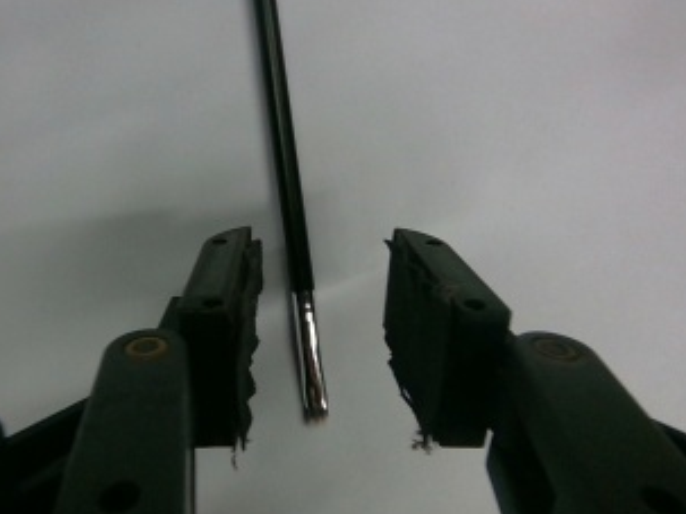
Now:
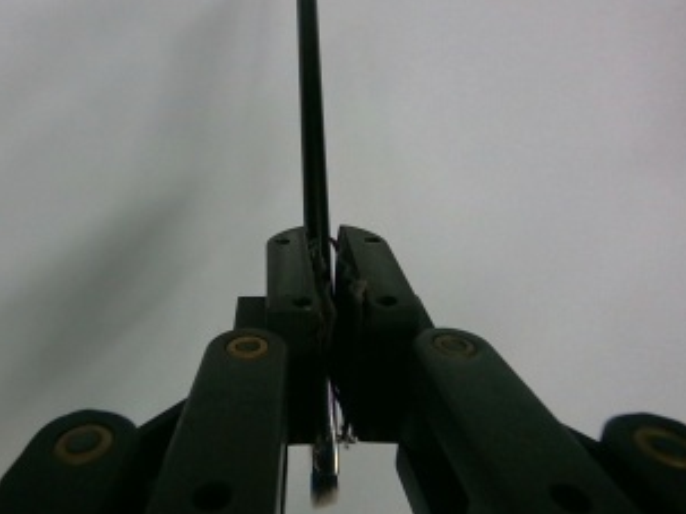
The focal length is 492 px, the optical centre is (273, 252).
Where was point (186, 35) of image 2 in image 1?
[397, 180]
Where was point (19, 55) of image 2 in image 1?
[166, 135]
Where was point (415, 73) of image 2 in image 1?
[656, 324]
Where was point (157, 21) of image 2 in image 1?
[366, 149]
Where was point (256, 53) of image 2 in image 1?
[476, 235]
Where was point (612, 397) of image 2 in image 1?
out of view
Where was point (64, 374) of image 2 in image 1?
out of view
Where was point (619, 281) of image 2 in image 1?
out of view
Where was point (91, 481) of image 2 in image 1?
on the gripper
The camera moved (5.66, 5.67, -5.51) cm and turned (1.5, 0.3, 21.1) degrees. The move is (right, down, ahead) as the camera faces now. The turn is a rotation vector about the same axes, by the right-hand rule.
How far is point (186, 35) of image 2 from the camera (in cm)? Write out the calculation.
Same point in image 1: (397, 180)
Lens distortion: small
Corrected for the turn = (397, 180) rotated by (-1.5, -0.3, -21.1) degrees = (362, 154)
Disparity in x = 362 − 186 = 176 px
Pixels from centre = 362 − 273 = 89 px
Depth = (focal length × move right − pixels from centre × move ahead) ÷ disparity = (492 × 5.66 − 89 × (-5.51)) ÷ 176 = (2784.72 − (-490.39)) ÷ 176 = 3275.11 ÷ 176 = 18.6 cm
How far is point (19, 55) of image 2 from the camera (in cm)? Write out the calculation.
Same point in image 1: (166, 135)
Lens distortion: small
Corrected for the turn = (166, 135) rotated by (-1.5, -0.3, -21.1) degrees = (131, 195)
Disparity in y = 195 − 55 = 140 px
Pixels from centre = 195 − 252 = -57 px
Depth = (focal length × move down − pixels from centre × move ahead) ÷ disparity = (492 × 5.67 − (-57) × (-5.51)) ÷ 140 = (2789.64 − 314.07) ÷ 140 = 2475.57 ÷ 140 = 17.7 cm
